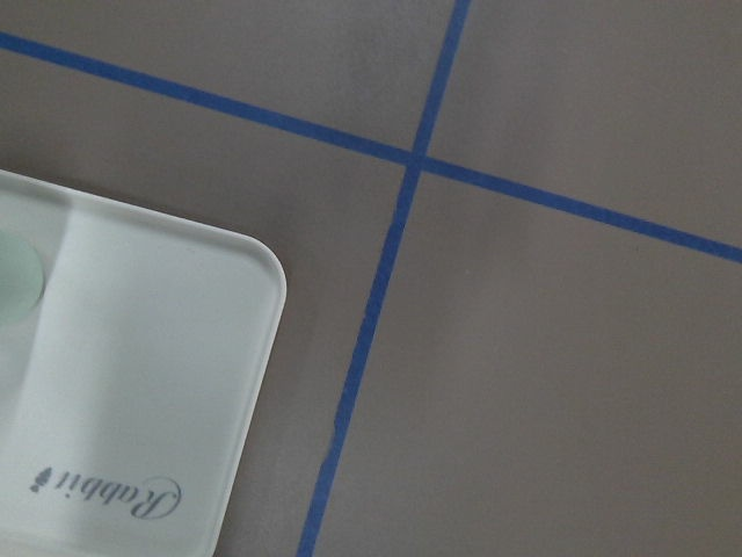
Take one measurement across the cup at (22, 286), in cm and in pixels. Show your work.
Actual span ≈ 4.8 cm
Opposite edges: (22, 240), (22, 319)
Span in pixels = 319 - 240 = 79 px
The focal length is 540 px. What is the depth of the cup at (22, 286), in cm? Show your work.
Distance from the camera = focal length · actual span / span in pixels = 540 · 4.8 / 79 = 32.8 cm
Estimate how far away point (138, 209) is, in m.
0.329
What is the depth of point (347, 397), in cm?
34.5
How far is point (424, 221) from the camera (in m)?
0.353
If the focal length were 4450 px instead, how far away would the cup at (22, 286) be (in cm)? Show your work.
Distance from the camera = focal length · actual span / span in pixels = 4450 · 4.8 / 79 = 270.4 cm
